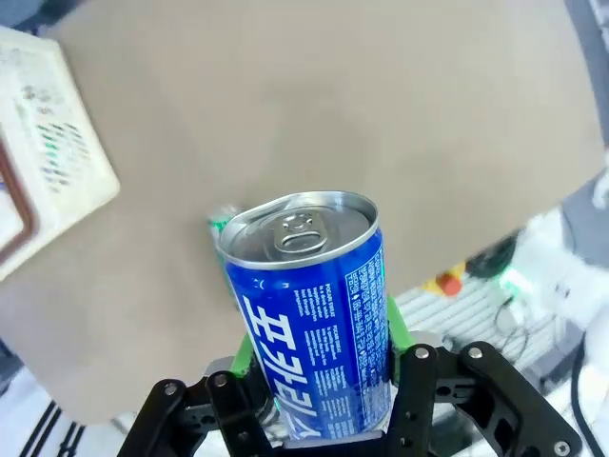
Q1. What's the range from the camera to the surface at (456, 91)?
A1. 0.427 m.

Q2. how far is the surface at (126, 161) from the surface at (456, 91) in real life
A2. 0.460 m.

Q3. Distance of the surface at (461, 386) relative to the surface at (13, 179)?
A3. 0.325 m.

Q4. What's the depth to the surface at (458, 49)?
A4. 0.408 m.

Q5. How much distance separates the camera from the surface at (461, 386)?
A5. 0.098 m.

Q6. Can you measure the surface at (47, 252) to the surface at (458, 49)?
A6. 0.677 m.

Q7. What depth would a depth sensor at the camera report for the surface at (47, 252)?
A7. 0.424 m.

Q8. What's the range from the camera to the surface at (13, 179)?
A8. 0.208 m.

